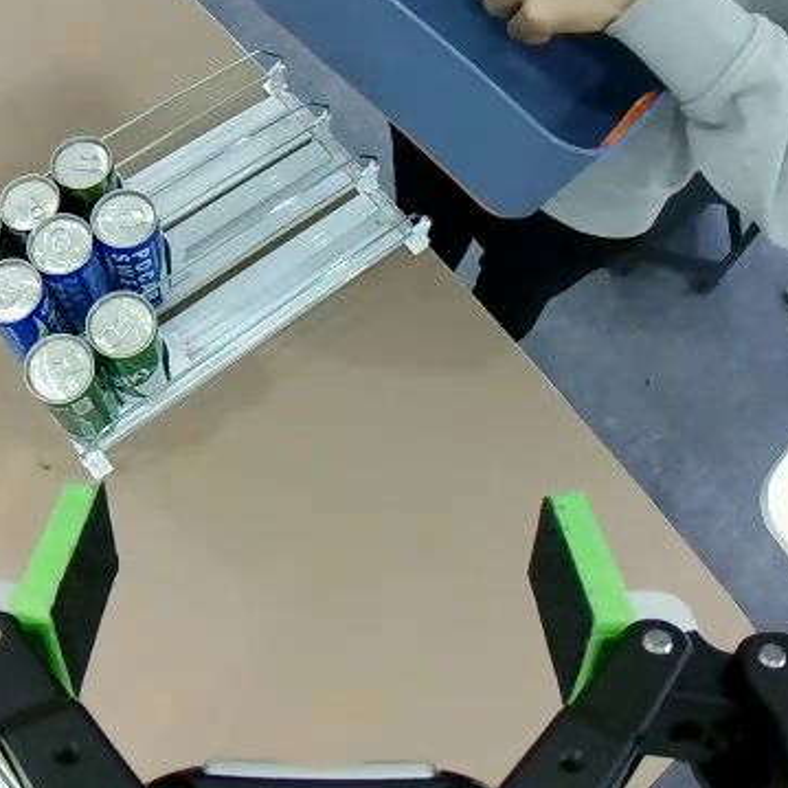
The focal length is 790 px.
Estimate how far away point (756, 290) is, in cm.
184.6
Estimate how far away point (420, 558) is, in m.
0.641
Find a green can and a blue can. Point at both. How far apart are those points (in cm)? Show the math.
Green can: pixel (124, 332), depth ≈ 55.5 cm
Blue can: pixel (64, 257), depth ≈ 57.4 cm
Difference across the image ≈ 7.4 cm
Depth difference = 57.4 − 55.5 = 1.9 cm
Total distance = √(difference across the image² + depth difference²) = √(7.4² + 1.9²) = 7.6 cm
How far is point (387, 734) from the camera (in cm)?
58.0
